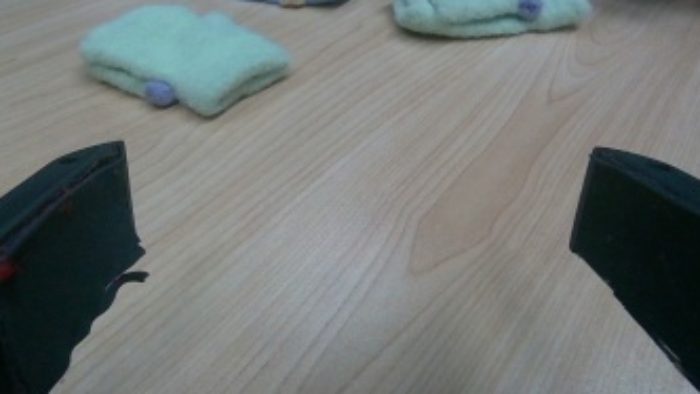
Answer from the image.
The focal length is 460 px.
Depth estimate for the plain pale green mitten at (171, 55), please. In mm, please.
244

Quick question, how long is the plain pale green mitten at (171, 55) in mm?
112

